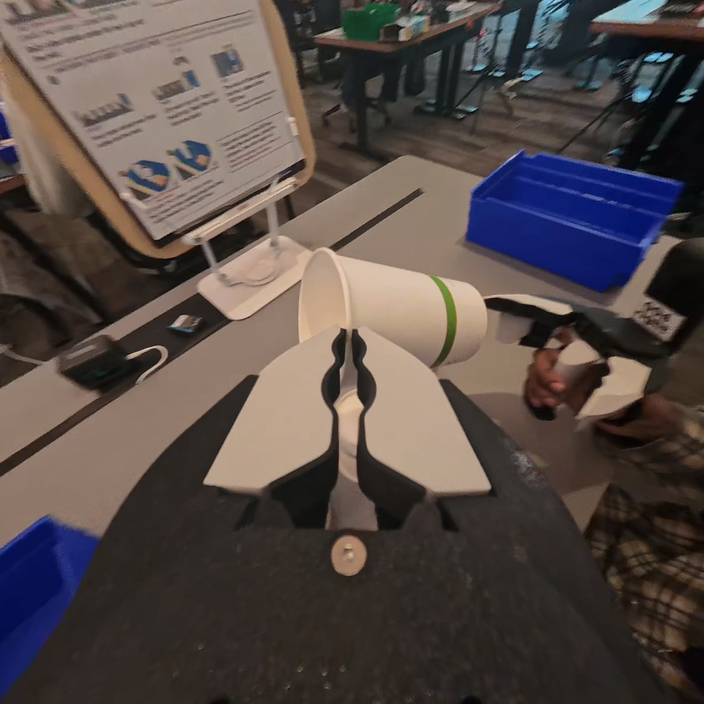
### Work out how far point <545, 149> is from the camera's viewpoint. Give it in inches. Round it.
91 inches.

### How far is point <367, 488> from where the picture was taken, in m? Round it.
0.08 meters.

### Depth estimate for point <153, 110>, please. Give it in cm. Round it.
35 centimeters.

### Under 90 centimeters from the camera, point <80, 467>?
Yes.

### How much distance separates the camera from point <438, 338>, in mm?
176 millimeters.

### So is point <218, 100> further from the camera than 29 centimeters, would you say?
Yes.

